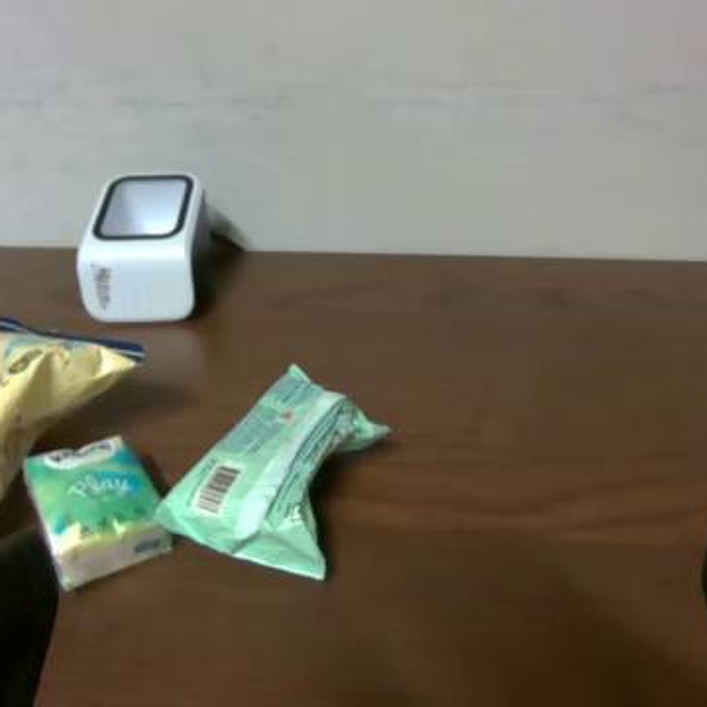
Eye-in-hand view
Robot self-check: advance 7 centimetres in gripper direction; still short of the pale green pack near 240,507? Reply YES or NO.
YES
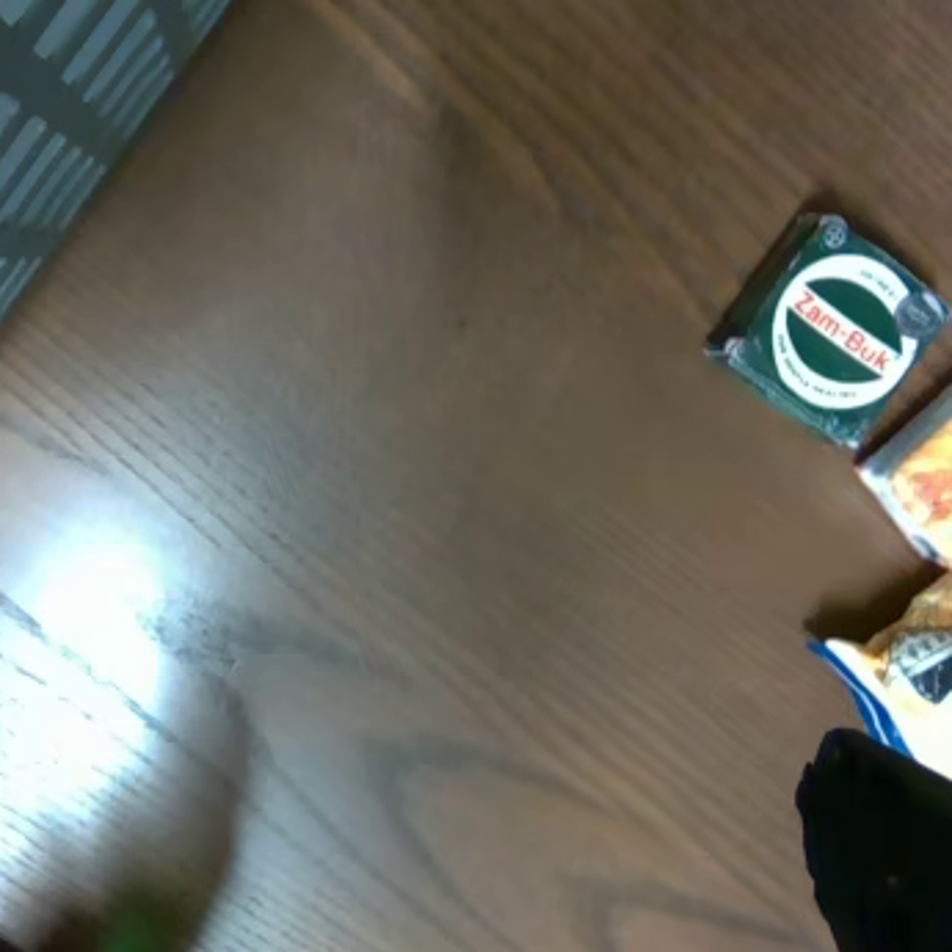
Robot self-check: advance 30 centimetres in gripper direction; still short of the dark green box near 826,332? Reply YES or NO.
NO
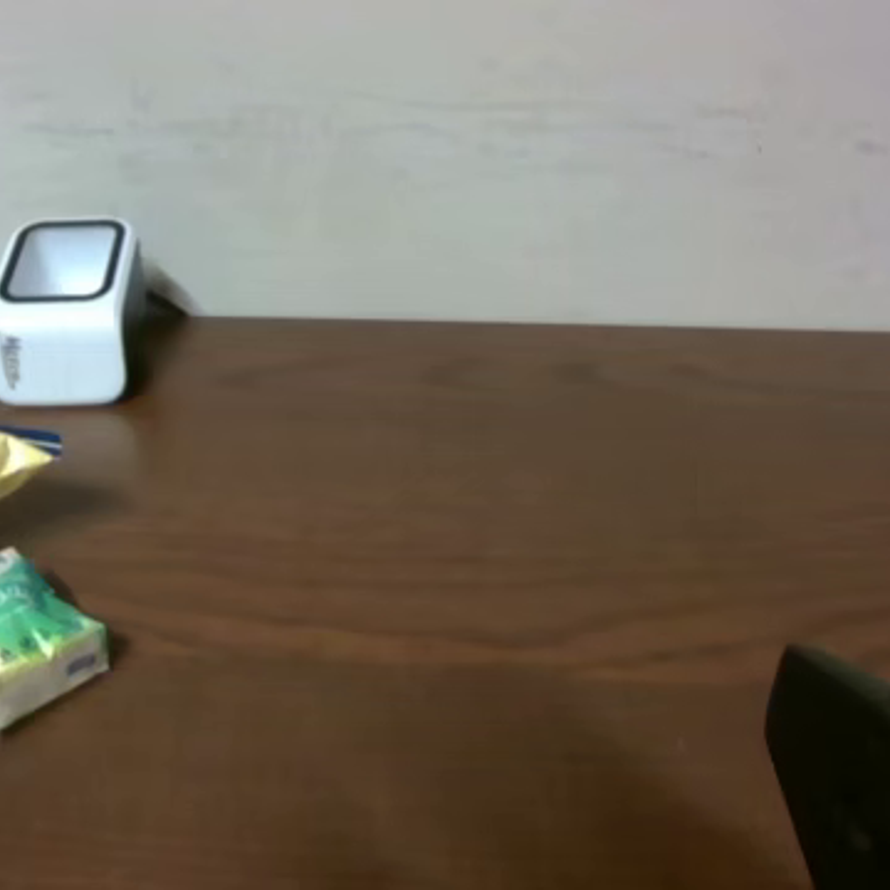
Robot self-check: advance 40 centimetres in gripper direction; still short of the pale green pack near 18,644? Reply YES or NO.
NO
